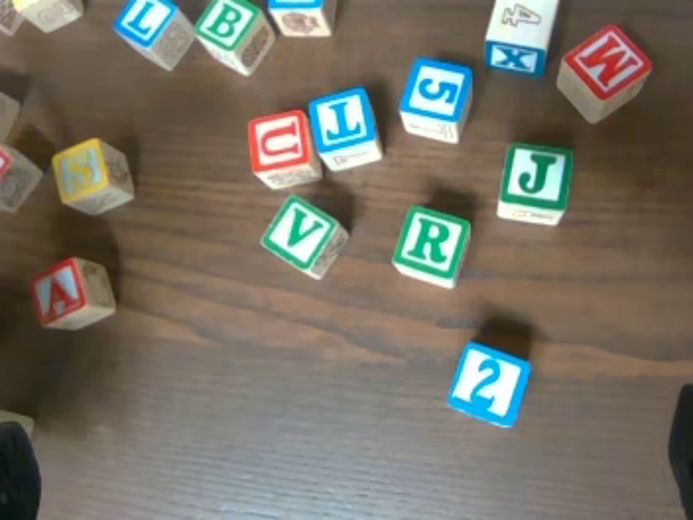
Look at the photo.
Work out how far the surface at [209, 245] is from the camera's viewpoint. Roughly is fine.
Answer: approximately 0.36 meters
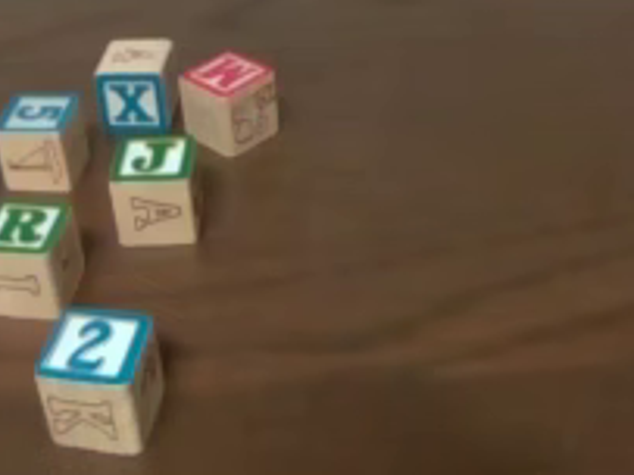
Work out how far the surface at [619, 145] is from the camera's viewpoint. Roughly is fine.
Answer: approximately 0.42 meters
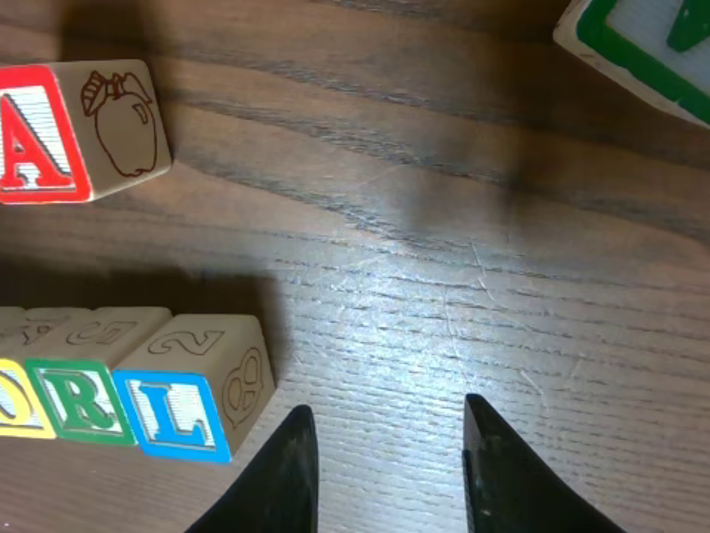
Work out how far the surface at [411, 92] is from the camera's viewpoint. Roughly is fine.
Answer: approximately 0.11 meters
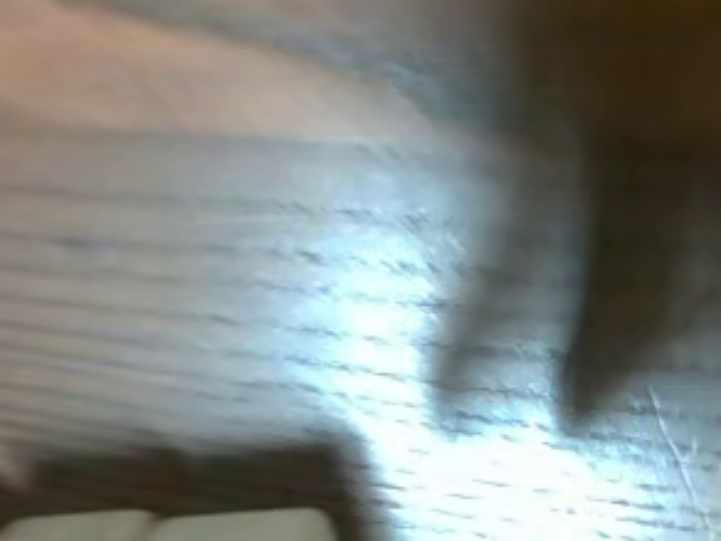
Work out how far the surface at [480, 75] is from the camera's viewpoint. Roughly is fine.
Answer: approximately 0.09 meters
